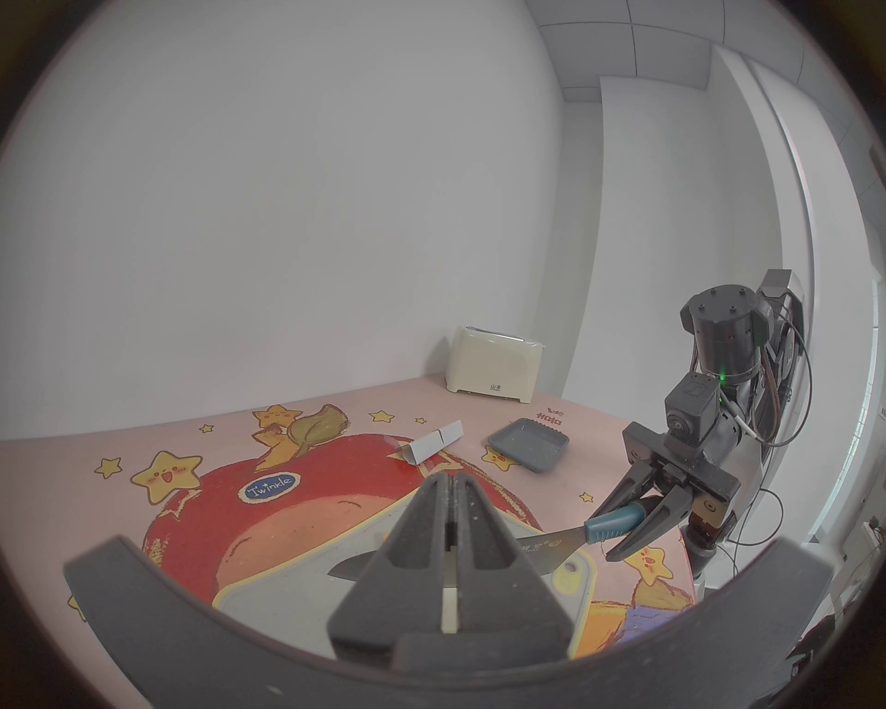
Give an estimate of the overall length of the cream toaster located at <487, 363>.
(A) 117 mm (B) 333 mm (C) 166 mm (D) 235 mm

D

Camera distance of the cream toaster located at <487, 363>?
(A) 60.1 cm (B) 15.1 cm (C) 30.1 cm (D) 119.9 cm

A

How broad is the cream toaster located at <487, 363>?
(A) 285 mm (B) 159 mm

B

